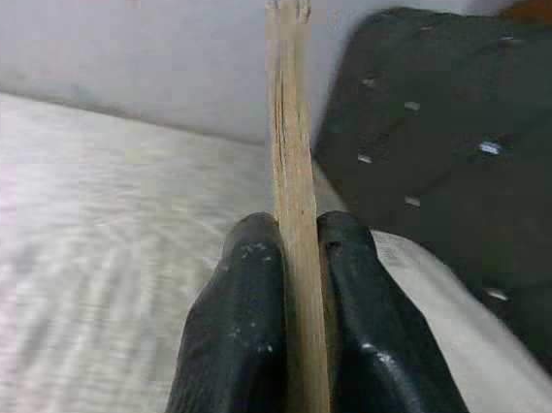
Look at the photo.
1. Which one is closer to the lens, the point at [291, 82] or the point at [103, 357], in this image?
the point at [291, 82]
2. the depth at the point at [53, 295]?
59.5 centimeters
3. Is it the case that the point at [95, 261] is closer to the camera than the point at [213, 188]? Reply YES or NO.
YES
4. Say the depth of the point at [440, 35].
88.4 centimeters
